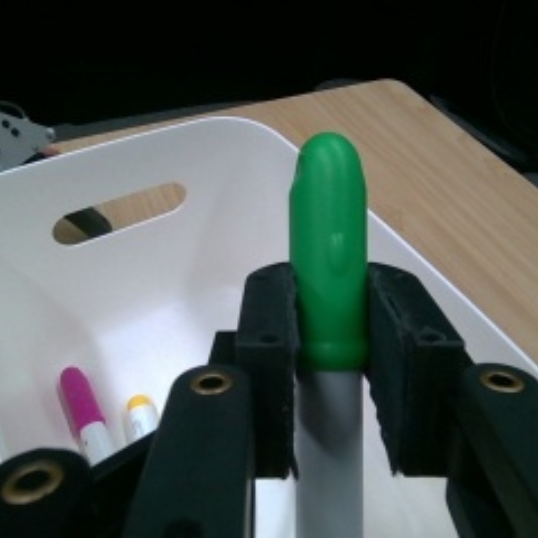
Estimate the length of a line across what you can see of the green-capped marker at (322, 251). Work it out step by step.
Actual size ≈ 1.6 cm
Edges: (290, 251), (366, 251)
Apparent size = 366 − 290 = 76 px
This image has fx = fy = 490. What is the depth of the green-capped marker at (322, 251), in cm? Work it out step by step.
Distance from the camera = focal length × actual size / apparent size = 490 × 1.6 / 76 = 10.3 cm
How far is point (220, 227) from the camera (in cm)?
34.2
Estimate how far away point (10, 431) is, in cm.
17.6
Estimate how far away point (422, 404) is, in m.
0.076
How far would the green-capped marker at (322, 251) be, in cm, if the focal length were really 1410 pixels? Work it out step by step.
Distance from the camera = focal length × actual size / apparent size = 1410 × 1.6 / 76 = 29.7 cm
